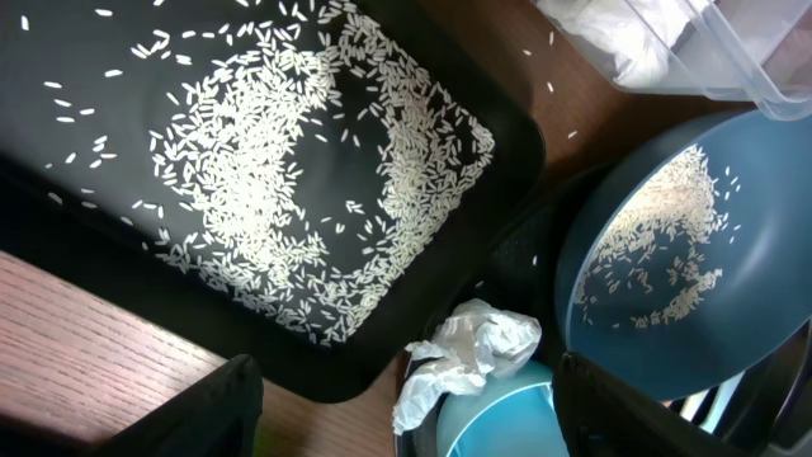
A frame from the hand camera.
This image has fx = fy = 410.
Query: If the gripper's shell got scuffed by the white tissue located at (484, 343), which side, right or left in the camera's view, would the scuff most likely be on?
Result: right
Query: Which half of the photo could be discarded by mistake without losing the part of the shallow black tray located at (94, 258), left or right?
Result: right
